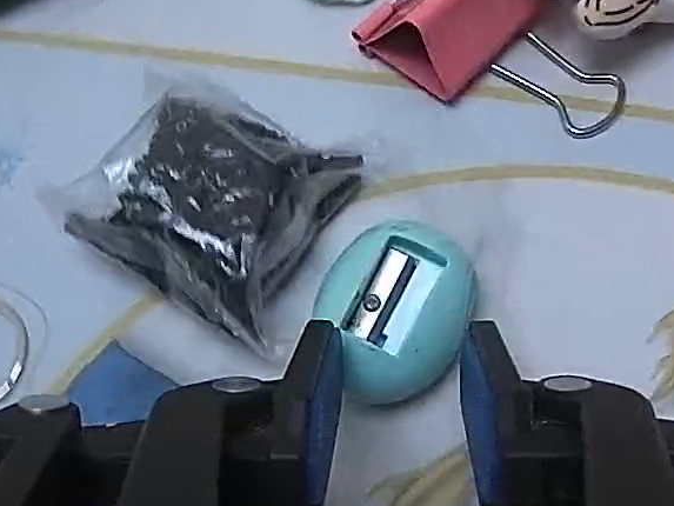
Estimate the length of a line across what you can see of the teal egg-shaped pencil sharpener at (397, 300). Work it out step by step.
Physical size ≈ 3.5 cm
Opposite edges: (368, 230), (432, 384)
Size in pixels = √((432 - 368)² + (384 - 230)²) = 167 px
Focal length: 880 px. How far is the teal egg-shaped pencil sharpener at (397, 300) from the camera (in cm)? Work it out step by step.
Depth = focal length · physical size / size in pixels = 880 · 3.5 / 167 = 18.4 cm
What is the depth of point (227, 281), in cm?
18.5
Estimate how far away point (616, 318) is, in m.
0.19
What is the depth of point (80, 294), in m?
0.20
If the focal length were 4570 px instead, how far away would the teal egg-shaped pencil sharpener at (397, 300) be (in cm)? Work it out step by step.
Depth = focal length · physical size / size in pixels = 4570 · 3.5 / 167 = 95.8 cm
